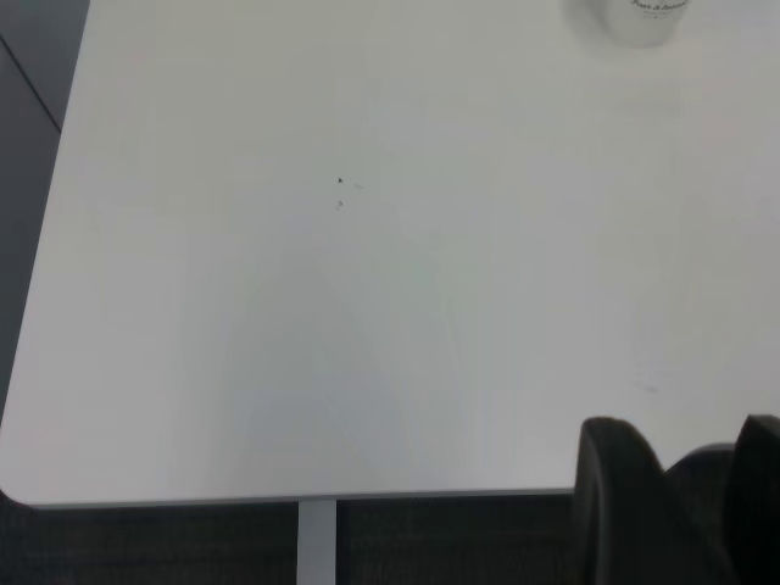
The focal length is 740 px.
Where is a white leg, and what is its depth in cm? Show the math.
Position in the image: (317, 542)
Edges: (297, 542), (335, 542)
Size in the image = 335 - 297 = 38 px
True size: about 5.8 cm
Depth = focal length * true size / size in the image = 740 * 5.8 / 38 = 112.9 cm
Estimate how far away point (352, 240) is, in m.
0.539
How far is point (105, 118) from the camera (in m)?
0.595
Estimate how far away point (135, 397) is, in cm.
48.9
